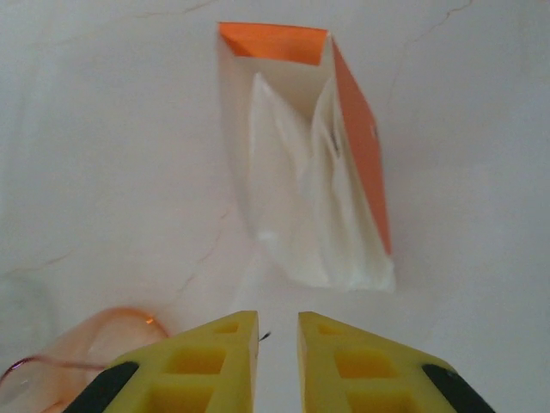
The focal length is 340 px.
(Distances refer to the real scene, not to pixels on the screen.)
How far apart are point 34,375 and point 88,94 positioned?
0.837 feet

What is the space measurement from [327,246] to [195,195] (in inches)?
5.90

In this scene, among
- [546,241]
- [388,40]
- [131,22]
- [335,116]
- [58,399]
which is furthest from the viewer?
[131,22]

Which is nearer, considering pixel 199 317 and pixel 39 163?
pixel 199 317

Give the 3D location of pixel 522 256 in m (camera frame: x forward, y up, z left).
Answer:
(0.221, -0.033, -0.165)

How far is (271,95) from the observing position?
0.481ft

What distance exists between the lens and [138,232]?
288mm

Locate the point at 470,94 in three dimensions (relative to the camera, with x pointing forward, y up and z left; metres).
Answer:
(0.239, 0.080, -0.141)

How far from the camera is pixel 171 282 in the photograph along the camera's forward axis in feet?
0.905

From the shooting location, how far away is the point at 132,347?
0.911 feet

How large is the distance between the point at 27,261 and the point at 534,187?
0.416 meters

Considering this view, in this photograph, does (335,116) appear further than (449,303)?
No

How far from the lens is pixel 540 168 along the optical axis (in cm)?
22.4

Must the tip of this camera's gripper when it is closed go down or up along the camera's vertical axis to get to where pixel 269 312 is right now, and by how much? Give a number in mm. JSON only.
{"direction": "down", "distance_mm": 47}

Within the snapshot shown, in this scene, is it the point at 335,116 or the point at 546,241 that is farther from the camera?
the point at 546,241

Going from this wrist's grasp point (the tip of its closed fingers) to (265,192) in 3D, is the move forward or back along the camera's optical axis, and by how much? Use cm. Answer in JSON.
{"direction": "forward", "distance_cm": 6.6}

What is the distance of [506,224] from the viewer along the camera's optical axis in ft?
0.739

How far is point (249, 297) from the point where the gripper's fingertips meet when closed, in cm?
17.1

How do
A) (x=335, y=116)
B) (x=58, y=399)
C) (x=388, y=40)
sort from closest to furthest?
(x=335, y=116), (x=388, y=40), (x=58, y=399)

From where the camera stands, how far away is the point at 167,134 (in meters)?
0.292

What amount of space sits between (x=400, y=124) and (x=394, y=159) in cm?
2.7

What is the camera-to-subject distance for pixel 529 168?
226 millimetres

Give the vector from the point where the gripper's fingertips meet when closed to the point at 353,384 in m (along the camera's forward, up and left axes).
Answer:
(-0.036, 0.003, -0.013)

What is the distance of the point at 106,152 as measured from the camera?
0.997ft

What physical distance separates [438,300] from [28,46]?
1.442 feet

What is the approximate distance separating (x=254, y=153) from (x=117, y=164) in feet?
0.644

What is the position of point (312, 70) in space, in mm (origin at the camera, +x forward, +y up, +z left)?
(137, 56, -16)
